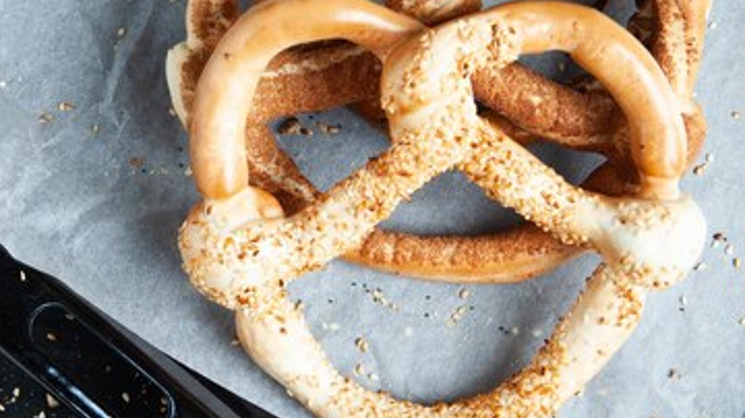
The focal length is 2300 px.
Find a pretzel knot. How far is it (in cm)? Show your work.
Location: (421, 152)
Opposite edges: (193, 210), (694, 205)
Span in pixels = √((694 − 193)² + (210 − 205)²) = 501 px
Real span ≈ 14.3 cm
Depth = focal length × real span / span in pixels = 2300 × 14.3 / 501 = 65.6 cm
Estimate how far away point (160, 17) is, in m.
0.71
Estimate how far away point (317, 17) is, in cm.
64.5
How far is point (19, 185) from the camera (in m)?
0.71
